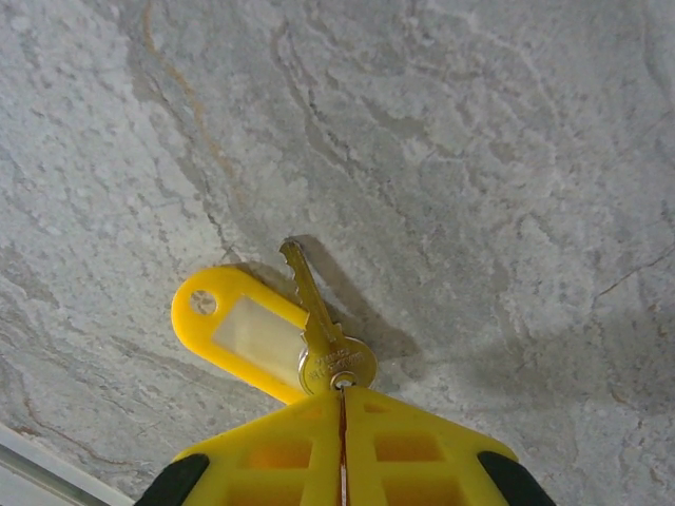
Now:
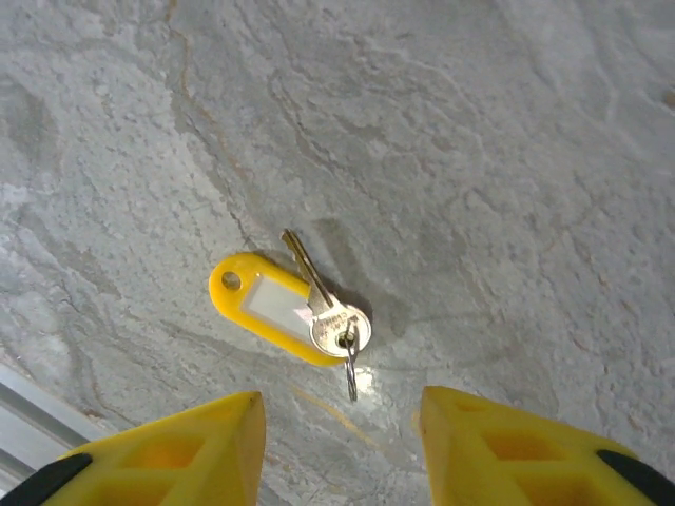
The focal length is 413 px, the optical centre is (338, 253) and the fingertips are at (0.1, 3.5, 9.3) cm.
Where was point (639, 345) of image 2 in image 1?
out of view
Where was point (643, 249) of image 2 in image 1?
out of view
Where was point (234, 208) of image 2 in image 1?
[213, 209]
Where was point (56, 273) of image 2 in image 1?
out of view
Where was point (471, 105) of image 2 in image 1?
[551, 104]
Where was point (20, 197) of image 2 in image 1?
out of view
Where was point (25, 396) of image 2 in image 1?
out of view
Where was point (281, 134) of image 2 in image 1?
[284, 117]
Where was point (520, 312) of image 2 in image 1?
[557, 358]
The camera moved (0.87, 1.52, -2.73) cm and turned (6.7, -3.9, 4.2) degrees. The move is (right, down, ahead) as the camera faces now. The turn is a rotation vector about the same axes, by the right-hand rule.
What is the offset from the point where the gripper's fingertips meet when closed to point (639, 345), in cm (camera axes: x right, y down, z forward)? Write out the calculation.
Same point in image 1: out of view, so can't triangulate
Depth ≈ 11.9 cm
Right of the camera = (x − centre x) × depth / focal length = (639 − 338) × 11.9 / 413 = 8.7 cm
Down from the camera = (y − centre y) × depth / focal length = (345 − 253) × 11.9 / 413 = 2.7 cm
From the fingertips = (right, down, depth) − fingertips = (8.7, 2.7, 11.9) − (0.1, 3.5, 9.3) = (8.6, -0.8, 2.6) cm
Between the fingers? no
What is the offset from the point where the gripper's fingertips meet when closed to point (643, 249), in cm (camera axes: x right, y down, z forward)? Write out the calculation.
Same point in image 1: out of view, so can't triangulate
Depth ≈ 10.9 cm
Right of the camera ≈ 8.2 cm
Down from the camera ≈ -0.1 cm
From the fingertips = (right, down, depth) − fingertips = (8.2, -0.1, 10.9) − (0.1, 3.5, 9.3) = (8.1, -3.6, 1.6) cm
Between the fingers? no
